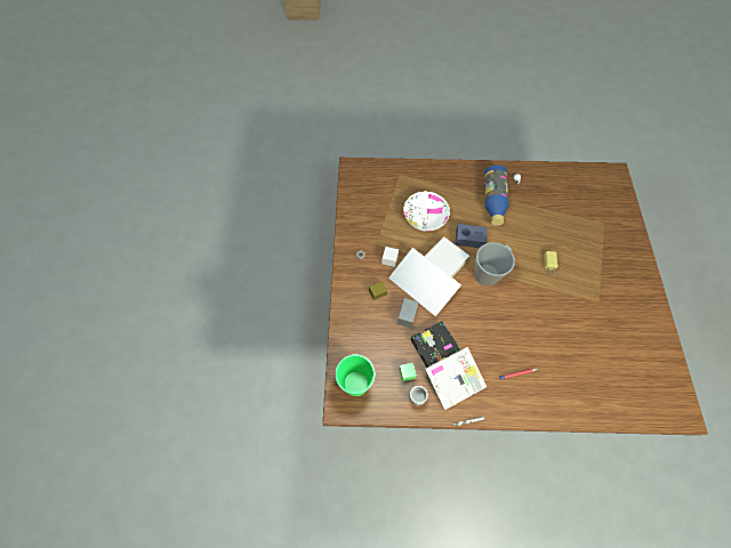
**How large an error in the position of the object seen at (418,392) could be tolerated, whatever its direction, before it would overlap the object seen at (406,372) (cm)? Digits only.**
2.2

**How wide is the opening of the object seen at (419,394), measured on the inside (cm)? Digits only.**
3.2

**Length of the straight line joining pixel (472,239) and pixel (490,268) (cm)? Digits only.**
8.5

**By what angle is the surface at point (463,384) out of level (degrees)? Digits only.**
20

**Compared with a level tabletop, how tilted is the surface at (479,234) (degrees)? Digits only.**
1

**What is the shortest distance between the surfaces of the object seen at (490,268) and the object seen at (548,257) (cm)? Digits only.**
11.0

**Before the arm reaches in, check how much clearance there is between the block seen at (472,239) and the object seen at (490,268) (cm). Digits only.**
3.8

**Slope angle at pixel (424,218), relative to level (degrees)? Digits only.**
0

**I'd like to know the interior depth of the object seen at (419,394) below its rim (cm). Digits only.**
2.9

